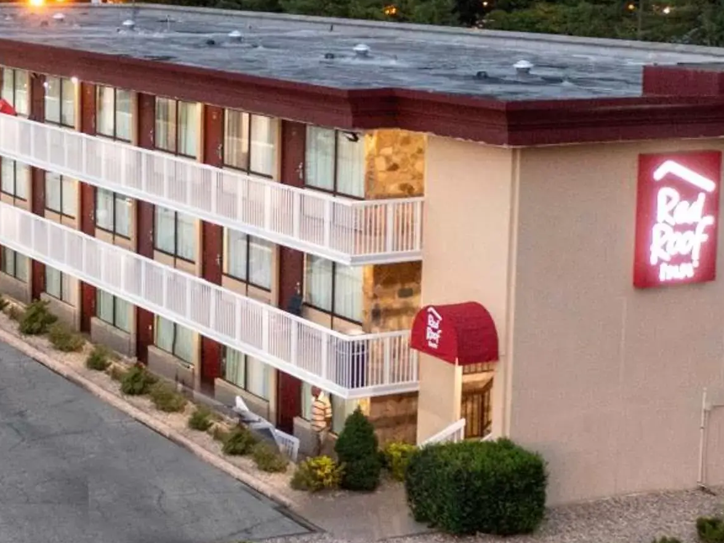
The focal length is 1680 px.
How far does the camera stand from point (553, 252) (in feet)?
91.2

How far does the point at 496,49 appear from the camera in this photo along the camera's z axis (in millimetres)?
43811

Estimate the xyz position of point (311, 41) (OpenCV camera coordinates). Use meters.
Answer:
(-1.37, -6.24, 45.58)

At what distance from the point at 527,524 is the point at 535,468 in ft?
3.03

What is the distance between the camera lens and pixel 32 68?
133 feet

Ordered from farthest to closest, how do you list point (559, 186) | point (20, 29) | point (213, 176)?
point (20, 29), point (213, 176), point (559, 186)

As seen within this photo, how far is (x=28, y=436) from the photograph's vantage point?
33076mm

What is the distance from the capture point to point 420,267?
1220 inches

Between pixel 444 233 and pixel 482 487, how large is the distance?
4805 millimetres

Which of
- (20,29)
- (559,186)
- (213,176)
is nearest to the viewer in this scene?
(559,186)

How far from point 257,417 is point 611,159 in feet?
31.5

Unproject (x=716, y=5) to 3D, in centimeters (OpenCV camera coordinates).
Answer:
(1666, -1247, 7795)

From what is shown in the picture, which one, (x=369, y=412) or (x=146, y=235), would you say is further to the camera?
(x=146, y=235)

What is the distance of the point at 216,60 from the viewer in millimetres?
37050

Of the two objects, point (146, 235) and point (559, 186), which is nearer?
point (559, 186)

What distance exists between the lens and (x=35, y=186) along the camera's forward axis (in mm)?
43407

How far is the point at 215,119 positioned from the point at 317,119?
6387 millimetres

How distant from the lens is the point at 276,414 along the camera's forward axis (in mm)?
33881

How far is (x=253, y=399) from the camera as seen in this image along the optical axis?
115ft

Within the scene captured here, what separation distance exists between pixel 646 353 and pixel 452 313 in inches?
151

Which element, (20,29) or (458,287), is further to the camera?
(20,29)

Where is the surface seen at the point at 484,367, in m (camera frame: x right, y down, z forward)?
(2.06, 1.61, 28.32)

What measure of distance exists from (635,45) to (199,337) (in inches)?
678
